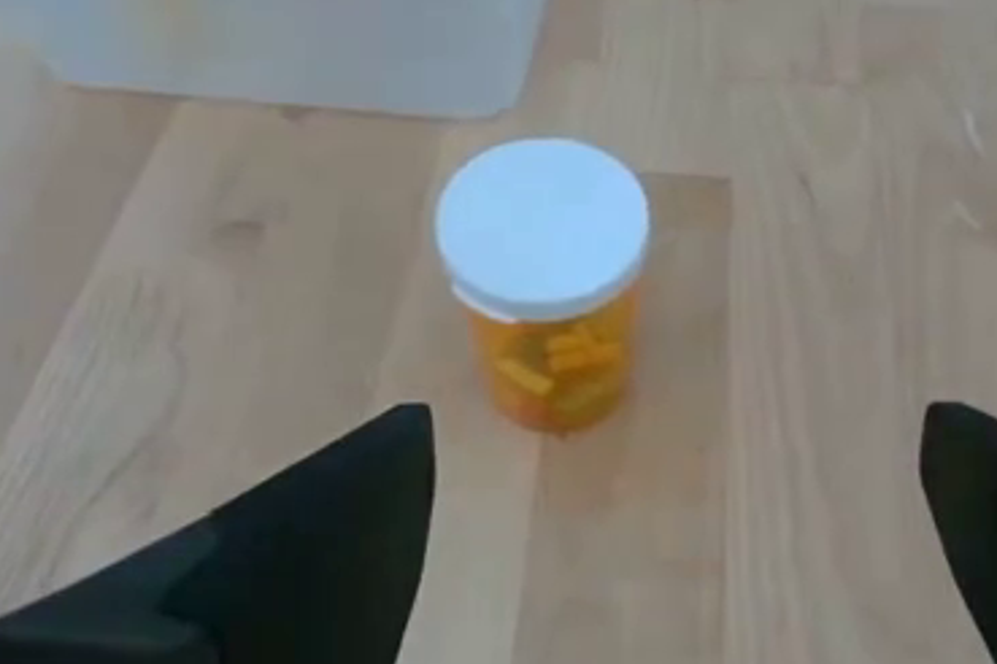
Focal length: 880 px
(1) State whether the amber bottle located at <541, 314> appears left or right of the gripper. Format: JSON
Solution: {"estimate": "left"}
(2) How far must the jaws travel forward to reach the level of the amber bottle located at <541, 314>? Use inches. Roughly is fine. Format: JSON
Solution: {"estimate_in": 3}
